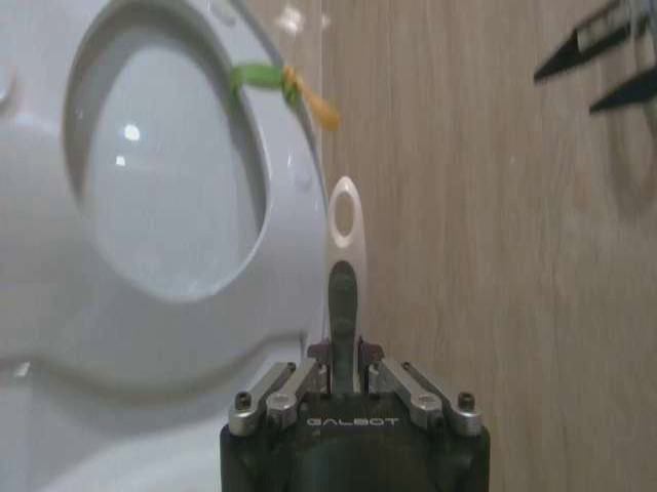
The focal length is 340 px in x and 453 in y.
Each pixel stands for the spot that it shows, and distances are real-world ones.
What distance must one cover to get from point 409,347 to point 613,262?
37.4cm

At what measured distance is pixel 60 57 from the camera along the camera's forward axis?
315 mm

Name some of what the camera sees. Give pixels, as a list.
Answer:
- toilet brush (343, 219)
- ring-shaped seat (73, 267)

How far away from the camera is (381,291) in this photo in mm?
789

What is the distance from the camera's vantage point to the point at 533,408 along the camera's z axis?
533 mm

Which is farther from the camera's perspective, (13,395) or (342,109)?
(342,109)

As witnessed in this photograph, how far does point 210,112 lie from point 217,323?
239mm

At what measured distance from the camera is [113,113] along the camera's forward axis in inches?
15.39

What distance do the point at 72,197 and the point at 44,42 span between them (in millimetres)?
128

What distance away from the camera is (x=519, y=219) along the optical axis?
1.846ft

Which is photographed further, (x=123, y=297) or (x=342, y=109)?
(x=342, y=109)

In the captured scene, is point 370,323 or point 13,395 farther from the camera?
point 370,323

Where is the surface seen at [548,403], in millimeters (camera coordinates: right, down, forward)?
(342, 181, 517)

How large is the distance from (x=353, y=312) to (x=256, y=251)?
23.4cm

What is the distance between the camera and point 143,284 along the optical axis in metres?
0.312

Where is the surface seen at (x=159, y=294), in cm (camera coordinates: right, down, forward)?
(-16.7, 3.2, 32.0)

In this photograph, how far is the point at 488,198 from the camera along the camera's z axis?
606mm

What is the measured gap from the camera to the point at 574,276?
0.499 meters
